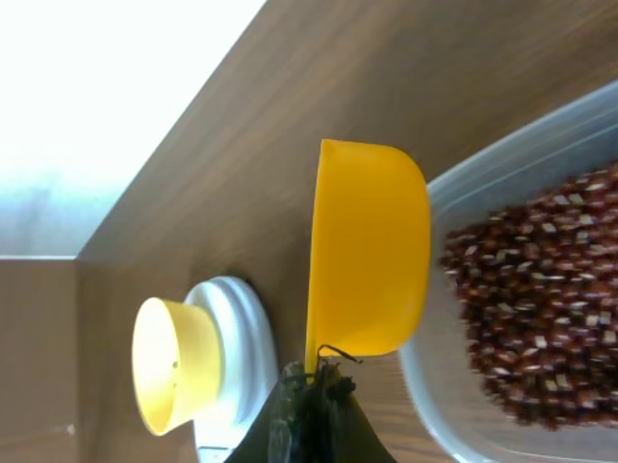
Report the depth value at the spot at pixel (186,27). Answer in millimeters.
446
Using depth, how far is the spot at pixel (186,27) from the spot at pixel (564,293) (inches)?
17.3
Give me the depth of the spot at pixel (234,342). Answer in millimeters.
361
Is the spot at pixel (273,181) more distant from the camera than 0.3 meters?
yes
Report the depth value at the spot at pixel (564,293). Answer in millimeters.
161
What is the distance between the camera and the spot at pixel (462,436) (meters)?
0.157
